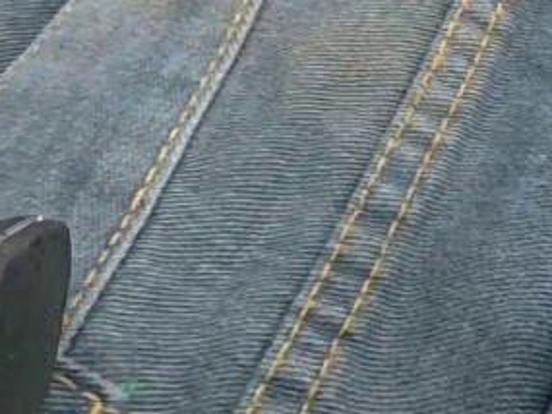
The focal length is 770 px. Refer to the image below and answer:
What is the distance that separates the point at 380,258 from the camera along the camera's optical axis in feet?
0.399

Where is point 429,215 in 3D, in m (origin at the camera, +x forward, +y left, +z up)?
(0.126, -0.025, -0.002)

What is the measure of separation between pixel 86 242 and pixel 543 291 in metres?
0.072

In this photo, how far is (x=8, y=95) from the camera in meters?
0.140

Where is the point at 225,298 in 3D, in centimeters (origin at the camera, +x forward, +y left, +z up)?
(11.8, 0.8, -1.4)

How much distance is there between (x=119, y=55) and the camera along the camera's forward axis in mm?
146

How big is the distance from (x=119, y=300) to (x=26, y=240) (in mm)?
36

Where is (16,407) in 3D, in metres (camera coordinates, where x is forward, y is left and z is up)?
(0.076, 0.026, -0.020)

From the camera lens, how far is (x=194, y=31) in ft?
0.484

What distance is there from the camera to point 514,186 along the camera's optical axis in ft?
0.428

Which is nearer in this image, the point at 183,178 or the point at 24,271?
the point at 24,271

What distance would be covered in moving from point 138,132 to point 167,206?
0.65 inches

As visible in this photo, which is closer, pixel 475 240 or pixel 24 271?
pixel 24 271

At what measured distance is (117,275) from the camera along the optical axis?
4.69 inches

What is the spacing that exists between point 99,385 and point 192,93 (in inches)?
2.21

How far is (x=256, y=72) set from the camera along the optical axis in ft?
0.462

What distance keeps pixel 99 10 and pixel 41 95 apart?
0.081ft

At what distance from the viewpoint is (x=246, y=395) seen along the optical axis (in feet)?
0.353

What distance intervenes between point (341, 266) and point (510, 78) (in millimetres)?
50

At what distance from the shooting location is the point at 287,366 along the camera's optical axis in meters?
0.110
